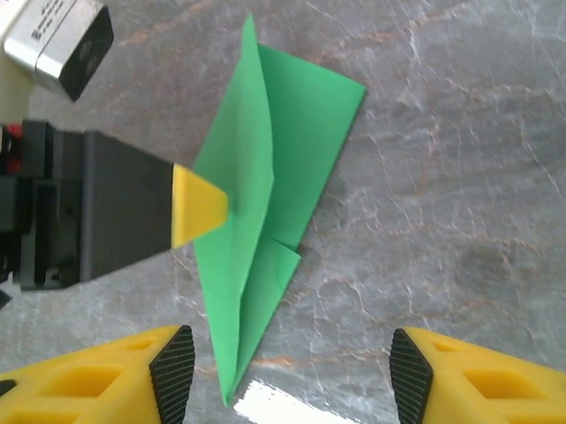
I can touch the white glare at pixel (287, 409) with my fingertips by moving 0 inches to the left, 4 inches down and 2 inches forward.
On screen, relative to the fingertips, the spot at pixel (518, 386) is lower.
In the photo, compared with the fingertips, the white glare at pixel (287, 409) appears lower.
